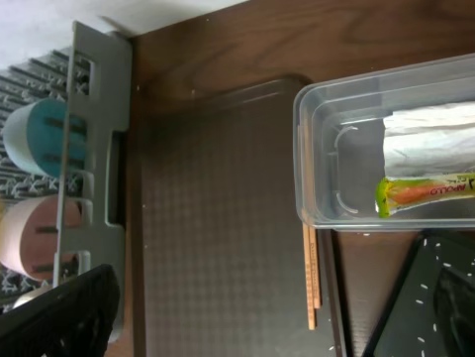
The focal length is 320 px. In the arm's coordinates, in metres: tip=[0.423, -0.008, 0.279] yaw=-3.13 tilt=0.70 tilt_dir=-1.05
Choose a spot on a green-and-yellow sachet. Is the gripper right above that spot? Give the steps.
Green-and-yellow sachet: pixel (450, 187)
Going straight down, the gripper lands at: (373, 249)
Error right in the image: about 0.078 m
Error up in the image: about 0.061 m
Image right, in the arm's axes = (cos(yaw), sin(yaw)) = (cos(-3.13), sin(-3.13)) = (-1.000, -0.012)
Image up, in the arm's axes = (-sin(yaw), cos(yaw)) = (0.012, -1.000)
Move = error right * image right + error up * image up = 0.078 * (-1.000, -0.012) + 0.061 * (0.012, -1.000) = (-0.077, -0.062) m
Goal = tip + move = (0.423, -0.008) + (-0.077, -0.062) = (0.346, -0.070) m
Distance to move = sqrt((-0.077)^2 + (-0.062)^2) = 0.099 m
Lined up (within 0.02 m)? 0.099 >= 0.02, so no
